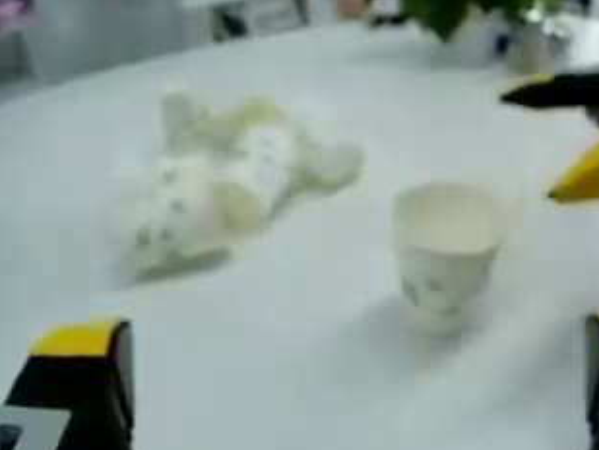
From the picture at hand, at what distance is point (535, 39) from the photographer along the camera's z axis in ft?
2.13

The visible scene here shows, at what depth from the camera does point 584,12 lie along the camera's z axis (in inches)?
63.96

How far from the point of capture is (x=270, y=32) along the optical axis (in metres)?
2.77

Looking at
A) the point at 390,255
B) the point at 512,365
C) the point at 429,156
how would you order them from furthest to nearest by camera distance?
the point at 429,156
the point at 390,255
the point at 512,365

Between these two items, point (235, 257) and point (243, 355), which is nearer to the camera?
point (243, 355)

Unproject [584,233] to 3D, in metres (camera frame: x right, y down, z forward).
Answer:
(0.252, 0.019, 0.309)

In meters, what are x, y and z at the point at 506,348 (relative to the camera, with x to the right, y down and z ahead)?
(0.130, 0.085, 0.237)

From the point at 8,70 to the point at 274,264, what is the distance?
72.97 inches

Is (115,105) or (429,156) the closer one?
(429,156)

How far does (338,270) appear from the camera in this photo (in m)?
0.32

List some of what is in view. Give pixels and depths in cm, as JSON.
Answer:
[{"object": "white table", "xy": [268, 445], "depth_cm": 20.8}]

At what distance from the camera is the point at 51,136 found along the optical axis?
0.62 m

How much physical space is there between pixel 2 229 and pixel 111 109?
0.39 metres

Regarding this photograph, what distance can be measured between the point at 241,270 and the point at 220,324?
58 millimetres

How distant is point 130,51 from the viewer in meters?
1.04

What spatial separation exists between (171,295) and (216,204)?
0.264ft

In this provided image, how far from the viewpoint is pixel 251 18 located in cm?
266.4

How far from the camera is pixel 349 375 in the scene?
0.24 m
